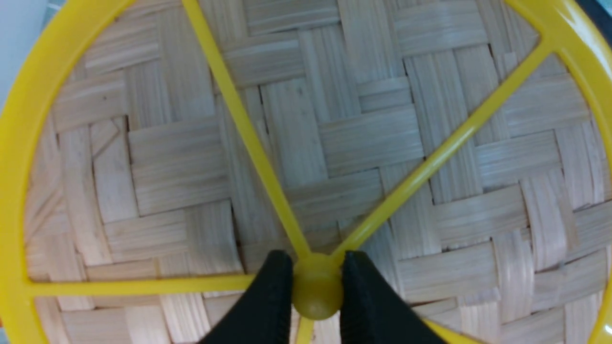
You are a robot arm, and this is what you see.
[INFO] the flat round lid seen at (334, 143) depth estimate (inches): 4.5
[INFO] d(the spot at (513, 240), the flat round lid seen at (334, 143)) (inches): 2.2
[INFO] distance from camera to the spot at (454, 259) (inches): 4.6
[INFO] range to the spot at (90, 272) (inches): 4.6
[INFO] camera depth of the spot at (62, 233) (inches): 4.6
